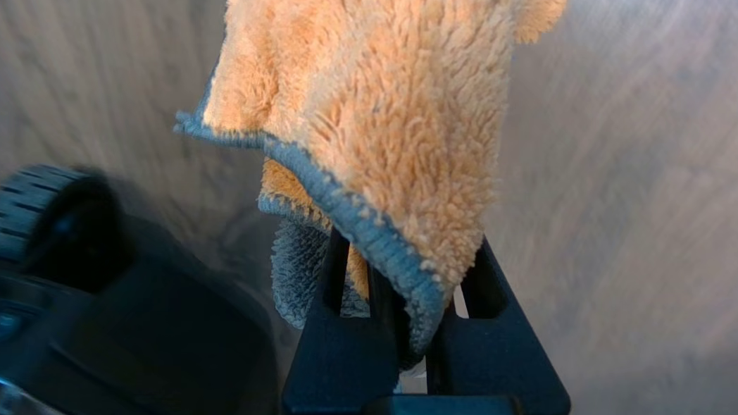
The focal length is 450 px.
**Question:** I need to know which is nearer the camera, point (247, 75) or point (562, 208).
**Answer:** point (247, 75)

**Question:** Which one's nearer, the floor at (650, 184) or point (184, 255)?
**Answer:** floor at (650, 184)

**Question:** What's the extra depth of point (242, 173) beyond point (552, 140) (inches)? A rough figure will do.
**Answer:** 3

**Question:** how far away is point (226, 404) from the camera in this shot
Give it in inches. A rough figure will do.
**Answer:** 16

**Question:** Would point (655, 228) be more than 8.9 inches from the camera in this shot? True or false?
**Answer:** true

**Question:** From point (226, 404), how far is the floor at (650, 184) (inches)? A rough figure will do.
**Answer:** 16

